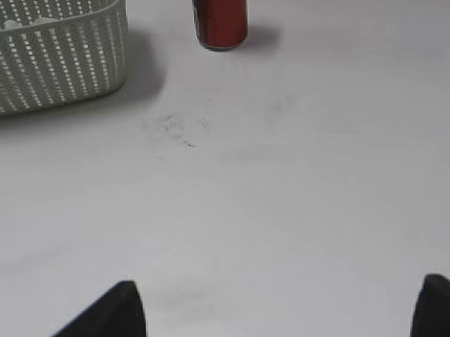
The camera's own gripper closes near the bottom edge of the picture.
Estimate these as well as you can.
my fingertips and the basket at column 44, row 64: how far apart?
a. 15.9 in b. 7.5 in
a.
